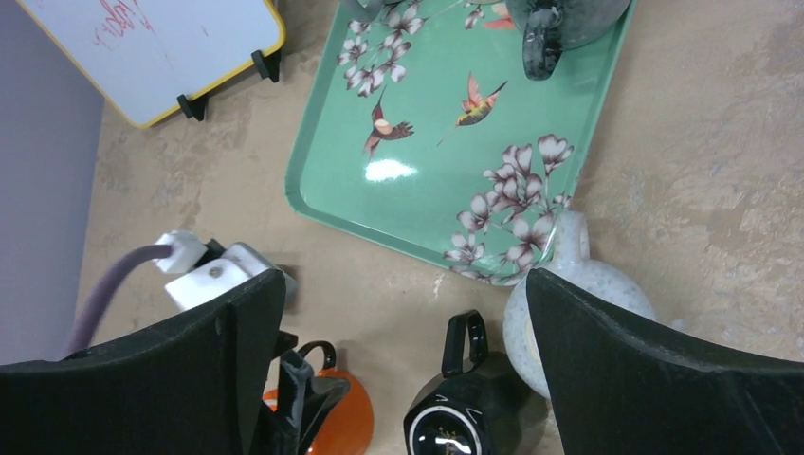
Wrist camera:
If the image were mirrored left to right before planning, on which side, right or left, would the dark grey mug at [559, 24] appear? Answer: left
If this photo were cut into a left photo and a right photo, which one, left or right, would the white speckled mug at [590, 274] mostly be missing from? Answer: left
If this photo were rotated 180 degrees, which would then sit nearer the top edge, the dark grey mug at [559, 24] or the white speckled mug at [590, 274]? Answer: the white speckled mug
